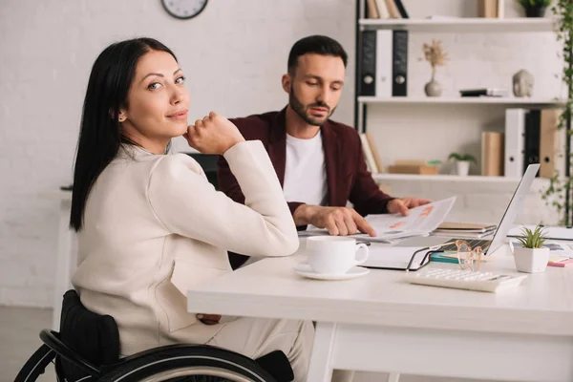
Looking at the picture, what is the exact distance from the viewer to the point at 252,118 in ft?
8.09

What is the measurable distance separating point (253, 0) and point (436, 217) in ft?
8.07

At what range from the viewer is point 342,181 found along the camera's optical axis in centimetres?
250

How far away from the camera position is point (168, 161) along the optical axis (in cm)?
125

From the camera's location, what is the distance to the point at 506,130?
11.4 ft

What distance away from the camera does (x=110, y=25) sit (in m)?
4.12

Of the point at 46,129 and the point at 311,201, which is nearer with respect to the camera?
the point at 311,201

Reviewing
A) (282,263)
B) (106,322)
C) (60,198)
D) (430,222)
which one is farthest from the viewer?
(60,198)

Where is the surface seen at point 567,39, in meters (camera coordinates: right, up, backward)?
(1.37, 0.74, -3.56)

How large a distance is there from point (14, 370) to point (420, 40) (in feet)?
8.23

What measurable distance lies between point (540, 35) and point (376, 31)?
0.90 meters

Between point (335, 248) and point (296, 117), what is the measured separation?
1.38 metres

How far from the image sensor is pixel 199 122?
1465 mm

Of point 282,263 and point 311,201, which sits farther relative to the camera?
point 311,201

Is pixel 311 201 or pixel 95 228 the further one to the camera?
pixel 311 201

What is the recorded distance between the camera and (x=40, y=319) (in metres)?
3.94

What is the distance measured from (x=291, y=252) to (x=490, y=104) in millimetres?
2645

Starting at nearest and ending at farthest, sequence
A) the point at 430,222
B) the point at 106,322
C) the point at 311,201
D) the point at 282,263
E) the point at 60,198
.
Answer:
the point at 106,322, the point at 282,263, the point at 430,222, the point at 311,201, the point at 60,198

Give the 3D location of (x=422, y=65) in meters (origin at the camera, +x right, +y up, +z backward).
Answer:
(0.71, 0.66, -3.82)

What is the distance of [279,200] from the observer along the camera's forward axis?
1375mm

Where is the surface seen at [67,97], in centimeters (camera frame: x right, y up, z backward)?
(-126, 54, -420)

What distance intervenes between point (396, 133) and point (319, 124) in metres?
1.47

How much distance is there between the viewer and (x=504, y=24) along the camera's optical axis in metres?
3.49
